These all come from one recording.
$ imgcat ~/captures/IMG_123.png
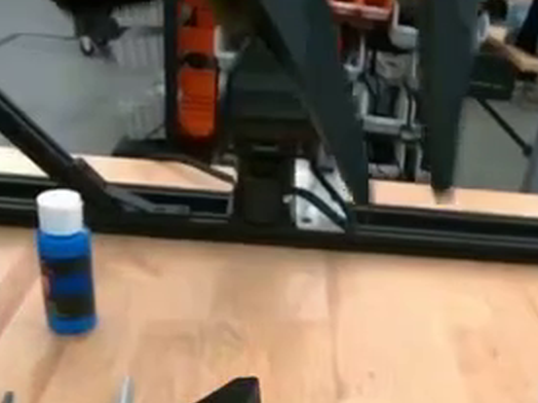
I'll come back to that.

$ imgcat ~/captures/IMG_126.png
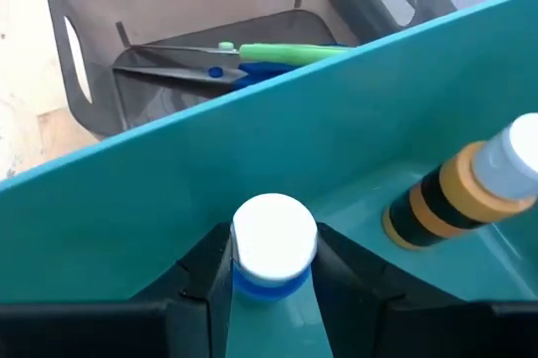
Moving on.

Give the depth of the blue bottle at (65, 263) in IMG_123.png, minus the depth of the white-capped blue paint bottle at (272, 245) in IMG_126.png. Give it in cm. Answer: 33 centimeters
